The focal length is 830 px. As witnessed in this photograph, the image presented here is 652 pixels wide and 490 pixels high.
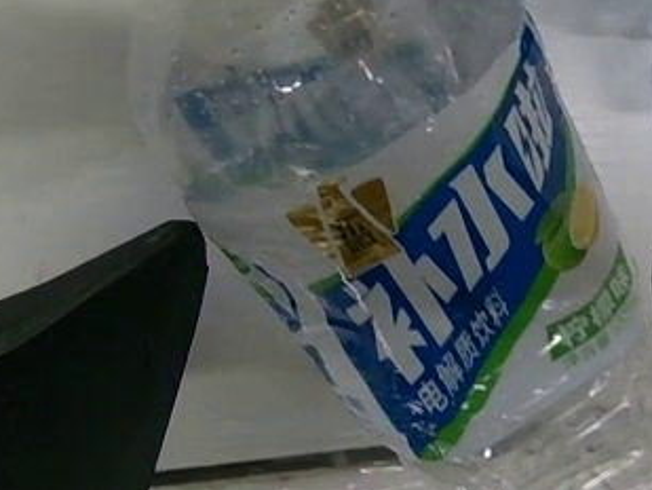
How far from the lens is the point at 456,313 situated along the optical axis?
137 millimetres

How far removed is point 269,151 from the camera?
4.89 inches

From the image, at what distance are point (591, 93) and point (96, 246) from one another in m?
0.122

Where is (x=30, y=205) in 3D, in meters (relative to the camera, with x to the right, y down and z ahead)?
(-0.060, -0.009, 0.181)

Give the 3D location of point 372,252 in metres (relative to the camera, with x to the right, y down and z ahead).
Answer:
(0.007, 0.001, 0.129)

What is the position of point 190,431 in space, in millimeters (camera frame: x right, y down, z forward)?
(-33, 46, 222)

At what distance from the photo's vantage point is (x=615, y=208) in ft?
0.725

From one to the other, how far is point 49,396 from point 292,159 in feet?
0.145

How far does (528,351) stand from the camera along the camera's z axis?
14.5cm

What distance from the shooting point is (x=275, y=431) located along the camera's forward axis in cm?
23.0

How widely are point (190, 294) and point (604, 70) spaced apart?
0.115 meters

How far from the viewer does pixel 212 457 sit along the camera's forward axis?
0.229m

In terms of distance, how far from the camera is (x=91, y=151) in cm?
17.8

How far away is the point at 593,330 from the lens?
0.149 m

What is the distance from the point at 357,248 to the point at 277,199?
0.014m

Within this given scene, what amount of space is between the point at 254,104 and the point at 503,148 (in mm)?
38

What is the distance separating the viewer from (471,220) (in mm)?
129

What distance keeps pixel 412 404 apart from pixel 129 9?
0.302ft
